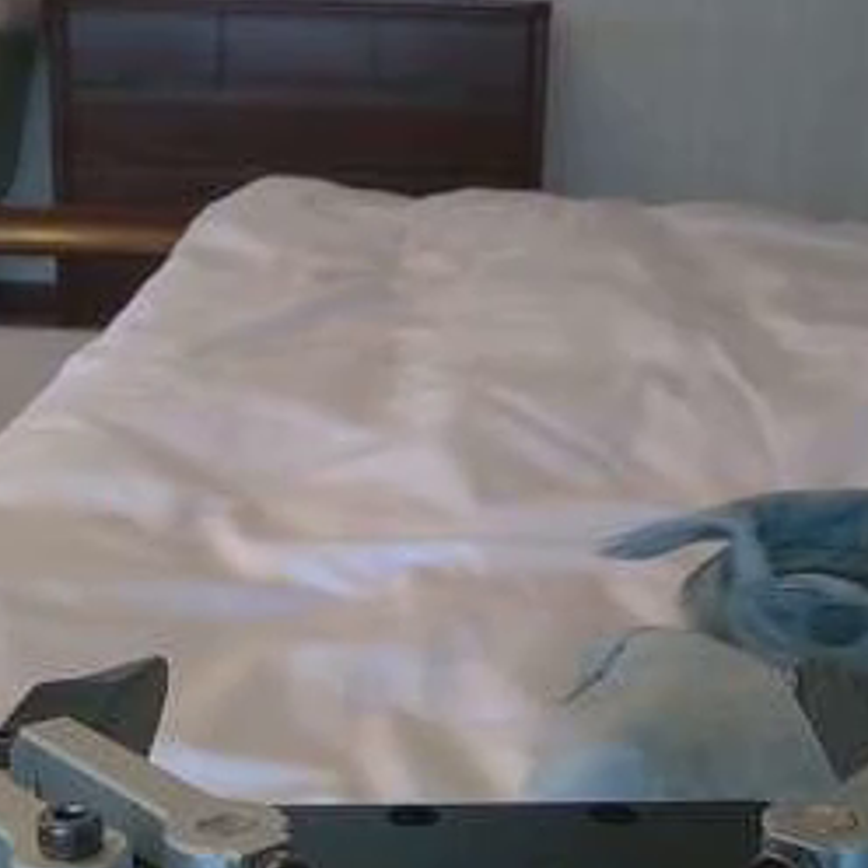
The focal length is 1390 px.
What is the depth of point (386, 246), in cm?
140.3
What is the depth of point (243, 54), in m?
3.180
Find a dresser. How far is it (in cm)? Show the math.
Location: (183, 89)
Endpoints: (54, 98), (544, 98)
Apparent span = 544 - 54 = 490 px
Actual span: about 113.6 cm
Depth = focal length * actual span / apparent span = 1390 * 113.6 / 490 = 322.3 cm
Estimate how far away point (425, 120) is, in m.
3.222
